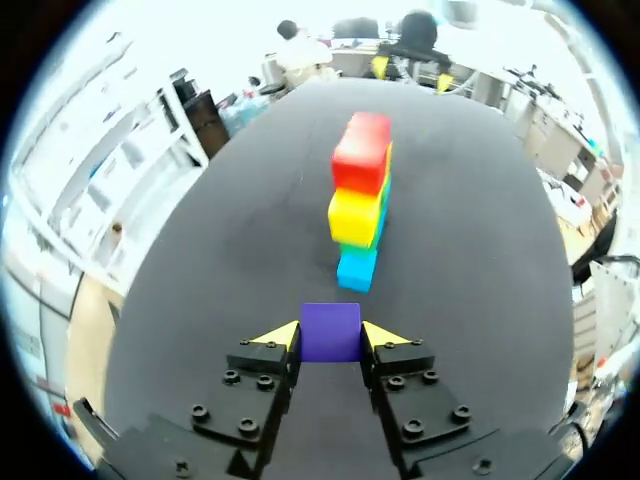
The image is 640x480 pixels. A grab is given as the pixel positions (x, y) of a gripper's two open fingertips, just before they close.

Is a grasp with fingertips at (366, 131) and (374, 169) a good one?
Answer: No

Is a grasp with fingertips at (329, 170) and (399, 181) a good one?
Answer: Yes

